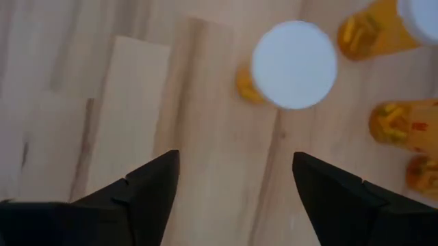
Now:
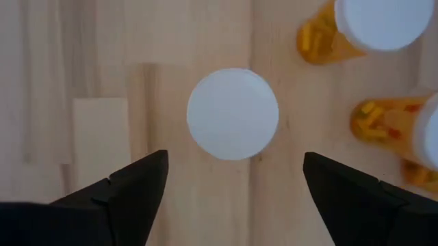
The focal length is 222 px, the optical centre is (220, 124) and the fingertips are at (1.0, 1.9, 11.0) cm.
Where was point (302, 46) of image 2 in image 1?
[344, 37]
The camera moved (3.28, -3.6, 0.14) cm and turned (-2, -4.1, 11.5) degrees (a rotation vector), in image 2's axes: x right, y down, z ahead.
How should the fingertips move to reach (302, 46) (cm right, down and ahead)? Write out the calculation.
In image 1: (344, 37)
Lens distortion: small
Without the rotation = (344, 37) rotated by (2, 4.1, -11.5) degrees = (346, -2)
Disparity in y = -2 - 46 = -48 px
Pixels from centre = -2 - 124 = -126 px
Depth = (focal length * move down - pixels from centre * move ahead) / disparity = (222 * (-3.6) - (-126) * 0.14) / (-48) = (-799.2 - (-17.64)) / (-48) = -781.56 / (-48) = 16.3 cm
Right of the camera = (x - centre x) * depth / focal length = (302 - 220) * 16.3 / 222 = 6.0 cm
Down from the camera = (y - centre y) * depth / focal length = (46 - 124) * 16.3 / 222 = -5.7 cm
Offset = (right, down, depth) - fingertips = (6.0, -5.7, 16.3) - (1.0, 1.9, 11.0) = (5.0, -7.6, 5.3) cm
Between the fingers? no
